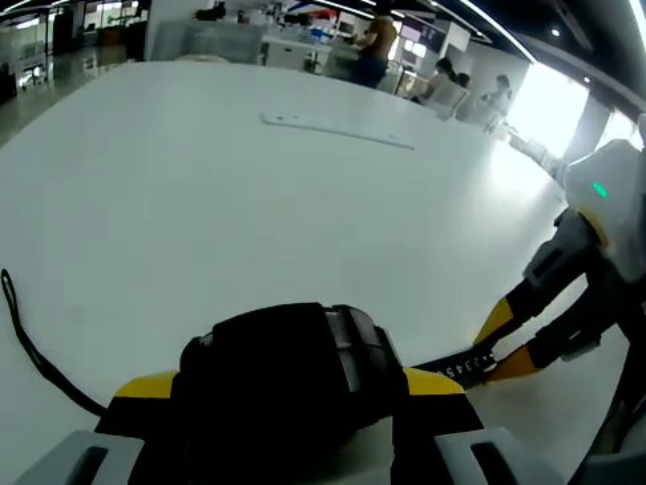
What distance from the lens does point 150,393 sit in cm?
7.3

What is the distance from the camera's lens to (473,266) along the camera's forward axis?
0.929 feet

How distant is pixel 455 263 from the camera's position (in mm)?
275

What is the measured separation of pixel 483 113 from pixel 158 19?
17.667 feet

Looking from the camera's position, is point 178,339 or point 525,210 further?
point 525,210

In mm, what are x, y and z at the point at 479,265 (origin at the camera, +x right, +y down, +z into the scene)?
(180, 26, 289)

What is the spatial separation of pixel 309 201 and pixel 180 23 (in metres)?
1.066

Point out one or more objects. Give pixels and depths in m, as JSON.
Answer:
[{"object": "black tape measure case", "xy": [279, 427], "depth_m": 0.069}]

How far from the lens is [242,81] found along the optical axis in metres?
0.598

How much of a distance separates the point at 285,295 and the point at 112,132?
0.330m

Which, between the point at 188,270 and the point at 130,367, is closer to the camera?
the point at 130,367

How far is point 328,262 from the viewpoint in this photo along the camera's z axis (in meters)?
0.225

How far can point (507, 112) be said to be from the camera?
3.122m

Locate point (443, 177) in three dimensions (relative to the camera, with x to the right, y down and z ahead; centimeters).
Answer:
(21.2, -11.2, 45.4)

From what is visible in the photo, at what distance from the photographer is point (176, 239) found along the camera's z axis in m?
0.194

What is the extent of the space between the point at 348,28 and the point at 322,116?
5.745 m

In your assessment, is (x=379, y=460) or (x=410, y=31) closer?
(x=379, y=460)

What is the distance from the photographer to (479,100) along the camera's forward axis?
9.469 feet
